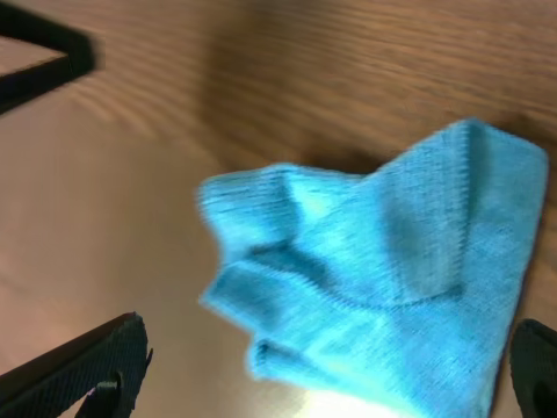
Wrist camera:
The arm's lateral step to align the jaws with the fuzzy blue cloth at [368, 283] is 2.0 centimetres to the right.
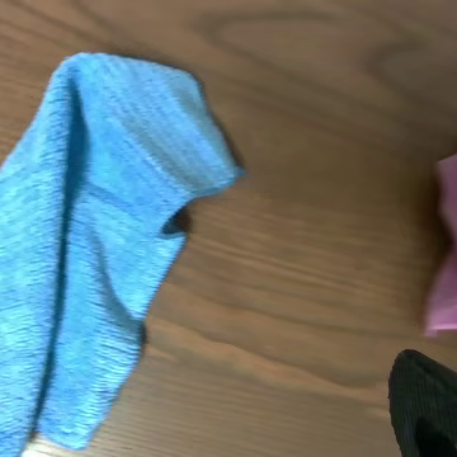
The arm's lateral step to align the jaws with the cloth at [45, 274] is 9.4 centimetres to the left.
